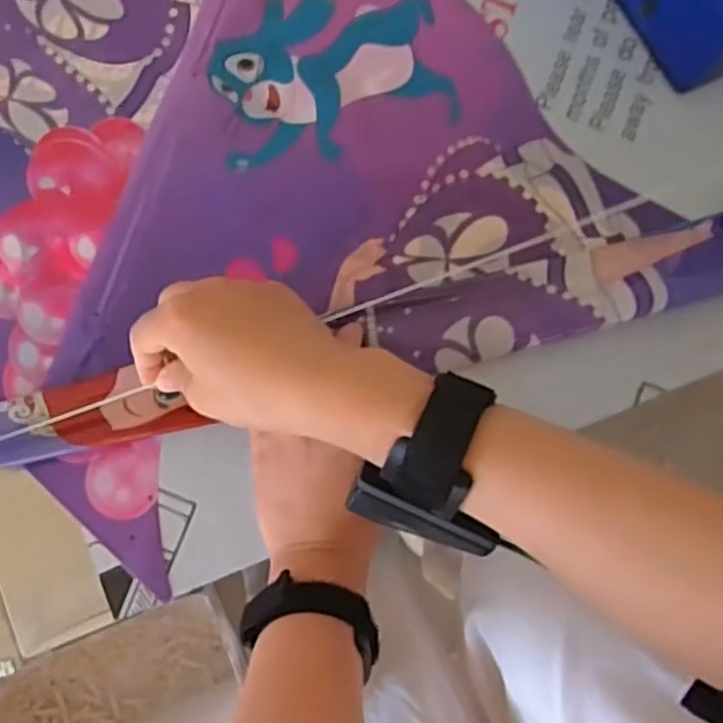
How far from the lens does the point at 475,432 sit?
0.314 metres

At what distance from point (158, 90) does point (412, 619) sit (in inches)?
14.56

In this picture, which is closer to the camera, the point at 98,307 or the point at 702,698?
the point at 702,698

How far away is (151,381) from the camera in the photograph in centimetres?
41.4

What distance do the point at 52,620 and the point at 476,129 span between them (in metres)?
0.403

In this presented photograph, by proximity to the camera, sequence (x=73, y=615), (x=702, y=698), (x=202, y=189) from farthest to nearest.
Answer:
(x=202, y=189), (x=73, y=615), (x=702, y=698)

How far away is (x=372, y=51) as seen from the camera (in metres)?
0.510

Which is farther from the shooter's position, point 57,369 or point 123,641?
point 123,641

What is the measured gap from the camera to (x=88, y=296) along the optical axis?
1.474ft

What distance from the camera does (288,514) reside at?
410mm

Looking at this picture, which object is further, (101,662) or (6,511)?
(101,662)

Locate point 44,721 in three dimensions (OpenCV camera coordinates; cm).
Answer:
(-22.2, 25.1, 48.7)

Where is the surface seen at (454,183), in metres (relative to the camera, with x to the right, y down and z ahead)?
(0.055, -0.113, 0.496)

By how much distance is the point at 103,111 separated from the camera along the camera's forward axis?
47.7 centimetres

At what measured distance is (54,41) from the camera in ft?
1.584

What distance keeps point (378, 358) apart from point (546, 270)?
18.8 centimetres

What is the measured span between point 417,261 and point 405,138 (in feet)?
0.275

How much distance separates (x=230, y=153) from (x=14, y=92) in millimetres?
152

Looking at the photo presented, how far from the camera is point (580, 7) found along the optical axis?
542 millimetres

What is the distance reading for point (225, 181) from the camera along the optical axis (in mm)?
474

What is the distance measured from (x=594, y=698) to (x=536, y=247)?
25.9 cm

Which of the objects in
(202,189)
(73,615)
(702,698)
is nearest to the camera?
(702,698)

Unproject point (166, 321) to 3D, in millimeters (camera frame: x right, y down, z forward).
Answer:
(-96, -19, 353)
